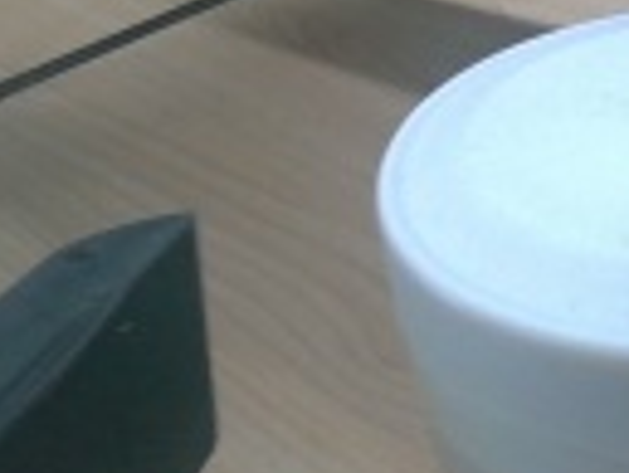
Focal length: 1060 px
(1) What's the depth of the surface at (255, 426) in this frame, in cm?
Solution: About 27.9 cm.
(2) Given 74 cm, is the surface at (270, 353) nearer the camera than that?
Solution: Yes.
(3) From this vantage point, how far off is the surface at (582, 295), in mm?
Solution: About 75 mm.
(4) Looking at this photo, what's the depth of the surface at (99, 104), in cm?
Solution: About 46.6 cm.
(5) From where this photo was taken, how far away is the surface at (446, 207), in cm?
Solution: About 8.8 cm.
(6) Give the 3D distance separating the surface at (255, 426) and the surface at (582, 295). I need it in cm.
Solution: About 21.2 cm.
